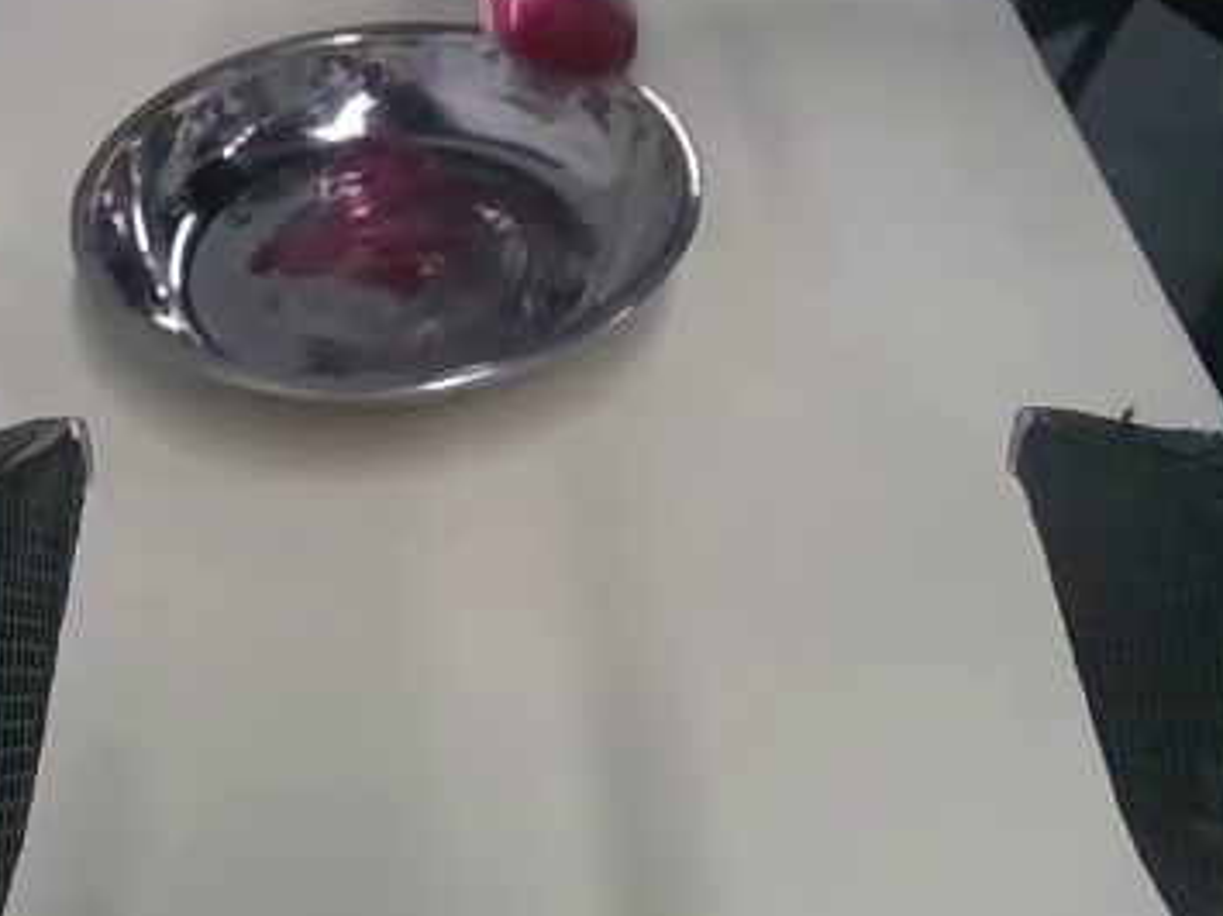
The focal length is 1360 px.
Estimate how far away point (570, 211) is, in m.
0.32
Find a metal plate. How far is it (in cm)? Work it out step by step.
Location: (356, 215)
Endpoints: (74, 247), (697, 178)
Apparent size = sqrt((697 - 74)^2 + (247 - 178)^2) = 627 px
True size: about 13.7 cm
Depth = focal length * true size / apparent size = 1360 * 13.7 / 627 = 29.7 cm
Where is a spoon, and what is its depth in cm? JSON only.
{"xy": [556, 5], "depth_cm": 25.7}
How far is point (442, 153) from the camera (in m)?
0.34
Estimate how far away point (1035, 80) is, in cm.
37.0
